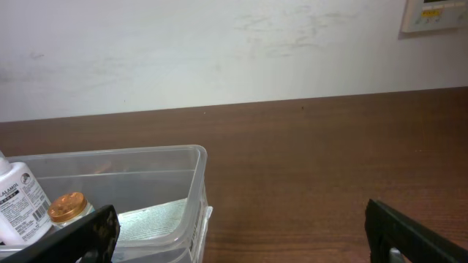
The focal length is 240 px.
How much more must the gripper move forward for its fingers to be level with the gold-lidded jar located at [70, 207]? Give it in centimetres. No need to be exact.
14

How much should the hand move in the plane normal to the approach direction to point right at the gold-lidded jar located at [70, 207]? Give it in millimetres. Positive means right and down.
-190, 125

